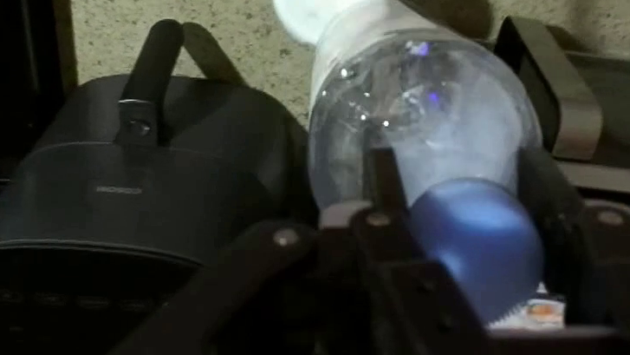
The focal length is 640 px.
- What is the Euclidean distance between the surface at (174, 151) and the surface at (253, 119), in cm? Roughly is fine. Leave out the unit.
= 11
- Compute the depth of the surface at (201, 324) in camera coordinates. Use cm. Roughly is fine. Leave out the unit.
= 10
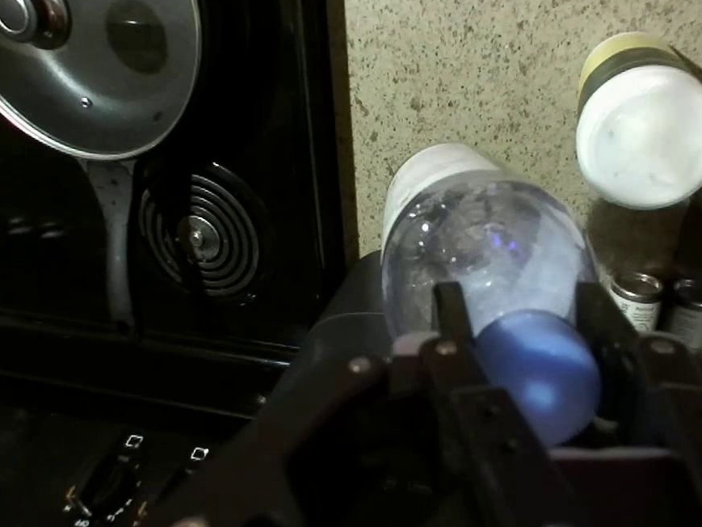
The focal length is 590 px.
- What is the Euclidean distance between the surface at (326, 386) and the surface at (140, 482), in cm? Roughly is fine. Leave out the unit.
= 61
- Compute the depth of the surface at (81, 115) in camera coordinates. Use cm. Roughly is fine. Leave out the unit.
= 61
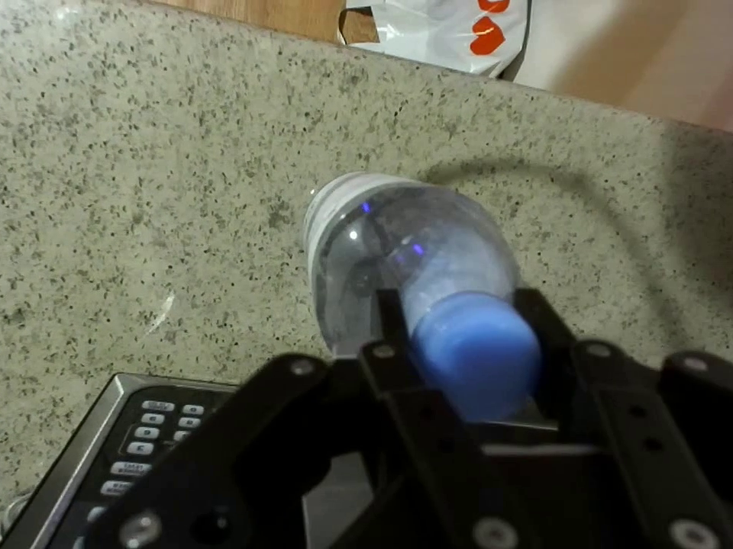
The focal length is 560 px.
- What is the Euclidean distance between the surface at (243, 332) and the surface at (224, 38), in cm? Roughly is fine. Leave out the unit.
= 19
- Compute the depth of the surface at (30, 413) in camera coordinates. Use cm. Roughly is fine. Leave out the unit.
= 37
